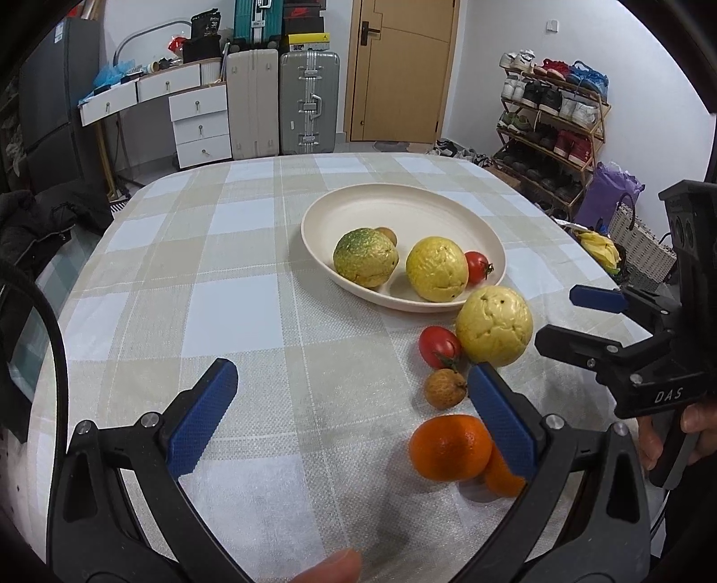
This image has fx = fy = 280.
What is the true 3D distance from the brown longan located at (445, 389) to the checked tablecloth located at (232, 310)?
16.0 centimeters.

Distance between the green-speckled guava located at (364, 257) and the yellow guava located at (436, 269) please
5.1 centimeters.

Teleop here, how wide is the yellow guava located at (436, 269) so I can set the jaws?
4.7 centimeters.

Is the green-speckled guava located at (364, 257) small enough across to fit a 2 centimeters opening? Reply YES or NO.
NO.

